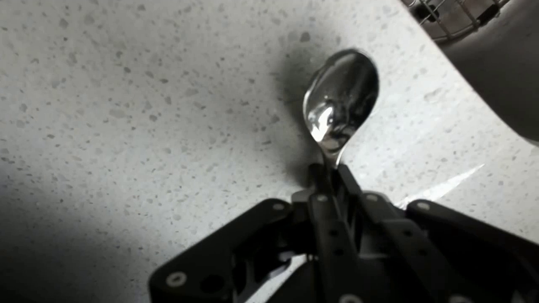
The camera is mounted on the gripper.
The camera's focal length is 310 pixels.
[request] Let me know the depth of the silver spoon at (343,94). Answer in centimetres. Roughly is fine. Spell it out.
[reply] Thirteen centimetres
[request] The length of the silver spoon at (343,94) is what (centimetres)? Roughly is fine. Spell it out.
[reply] Four centimetres
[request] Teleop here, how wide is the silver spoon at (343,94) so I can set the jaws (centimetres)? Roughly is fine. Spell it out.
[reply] Three centimetres
